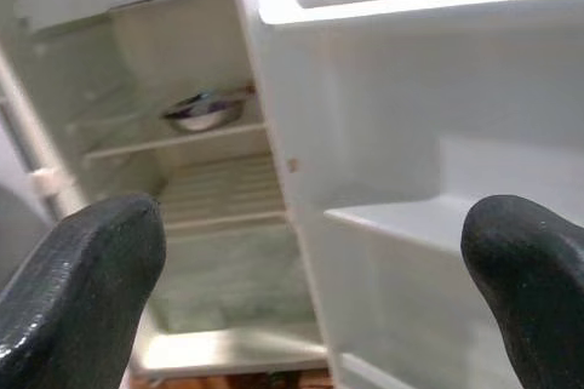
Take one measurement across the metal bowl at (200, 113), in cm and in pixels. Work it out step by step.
Physical size ~ 12.2 cm
Edges: (171, 125), (240, 98)
Apparent size = sqrt((240 - 171)**2 + (125 - 98)**2) = 74 px
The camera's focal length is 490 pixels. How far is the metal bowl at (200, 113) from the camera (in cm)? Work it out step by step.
Depth = focal length * physical size / apparent size = 490 * 12.2 / 74 = 80.8 cm
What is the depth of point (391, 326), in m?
0.635
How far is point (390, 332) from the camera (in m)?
0.642
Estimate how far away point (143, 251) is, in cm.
9.1
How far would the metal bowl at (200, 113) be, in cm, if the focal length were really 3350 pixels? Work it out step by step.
Depth = focal length * physical size / apparent size = 3350 * 12.2 / 74 = 552.3 cm
